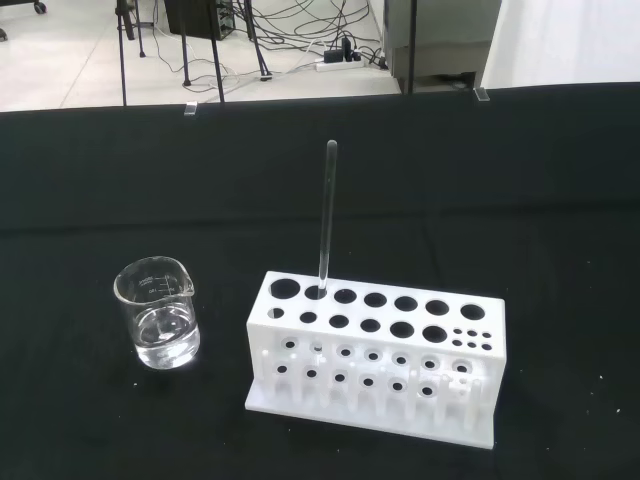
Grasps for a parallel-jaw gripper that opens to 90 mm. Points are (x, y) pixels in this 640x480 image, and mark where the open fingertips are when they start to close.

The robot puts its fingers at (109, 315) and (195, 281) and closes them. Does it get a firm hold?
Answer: Yes

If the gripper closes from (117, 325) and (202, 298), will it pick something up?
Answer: Yes

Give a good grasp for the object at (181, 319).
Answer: [[109, 313], [201, 286]]

